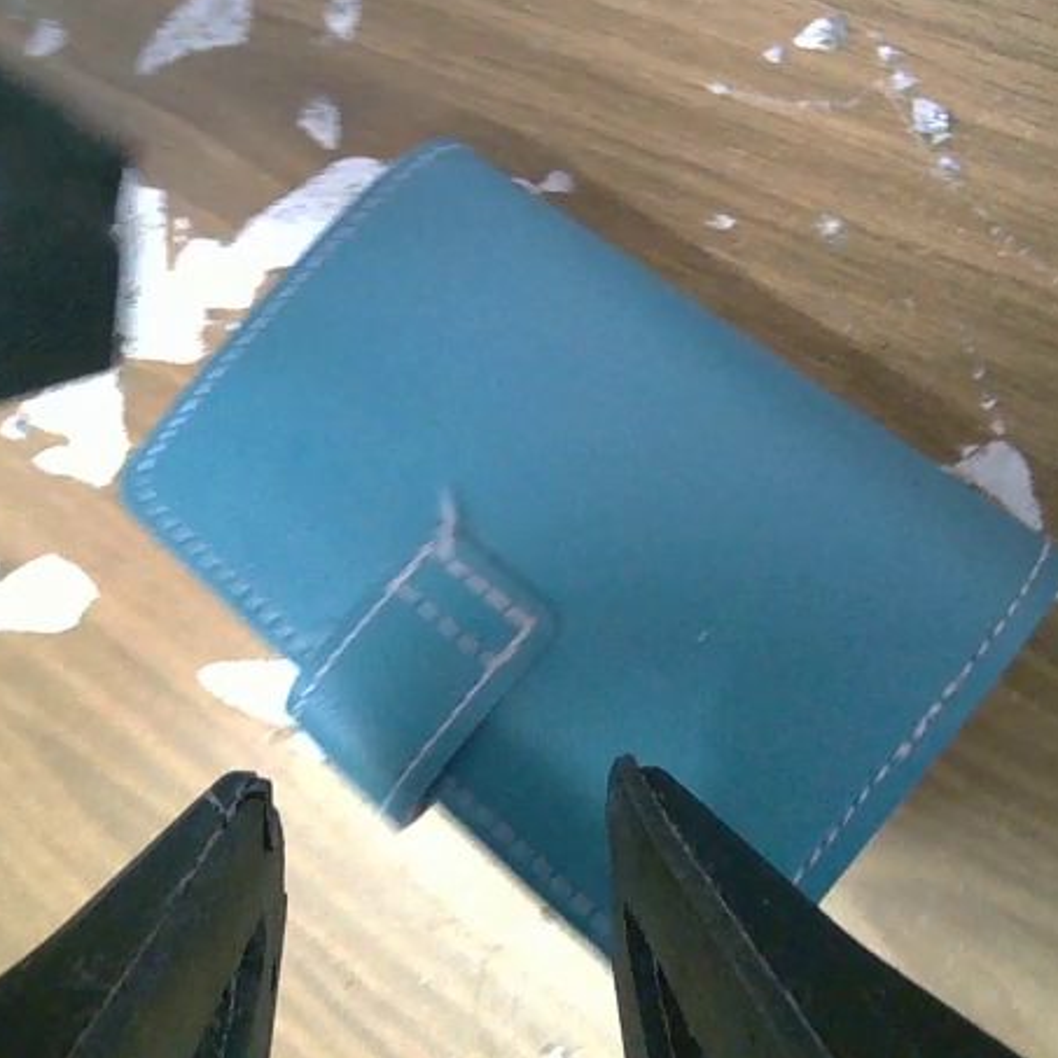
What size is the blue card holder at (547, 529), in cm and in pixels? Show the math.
True size ~ 10.3 cm
Opposite edges: (225, 346), (901, 802)
Size in the image = sqrt((901 - 225)**2 + (802 - 346)**2) = 815 px
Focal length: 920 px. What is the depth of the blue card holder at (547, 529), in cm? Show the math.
Distance = focal length * true size / size in the image = 920 * 10.3 / 815 = 11.6 cm
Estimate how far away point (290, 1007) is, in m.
0.164
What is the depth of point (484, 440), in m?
0.119
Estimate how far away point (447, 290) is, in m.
0.126
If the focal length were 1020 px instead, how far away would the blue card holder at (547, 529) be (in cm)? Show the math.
Distance = focal length * true size / size in the image = 1020 * 10.3 / 815 = 12.9 cm
